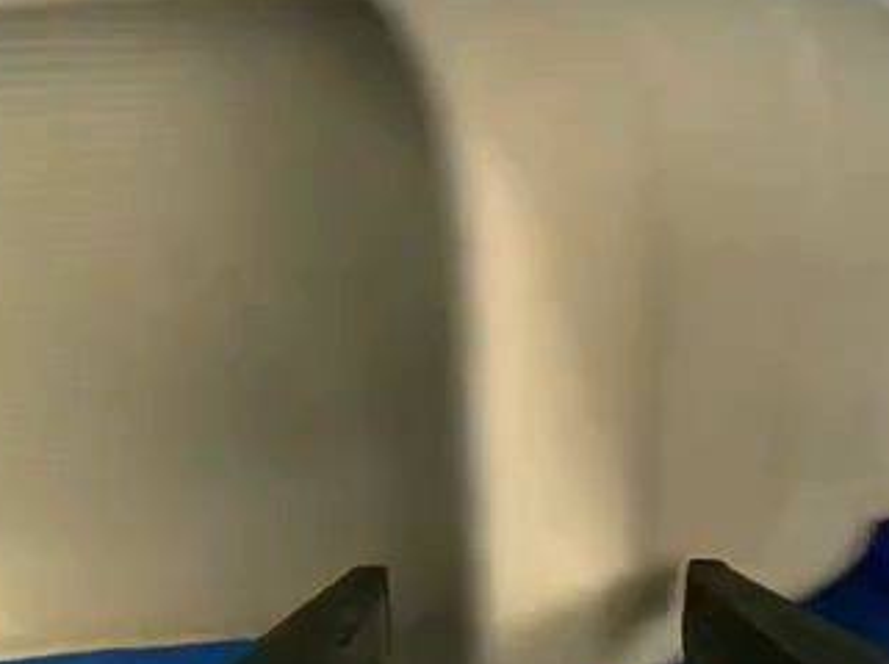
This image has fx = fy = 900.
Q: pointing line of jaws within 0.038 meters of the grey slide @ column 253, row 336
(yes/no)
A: no
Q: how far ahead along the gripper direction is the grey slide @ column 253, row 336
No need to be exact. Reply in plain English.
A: The gripper's remaining advance to be level with the grey slide @ column 253, row 336 is 4 centimeters.
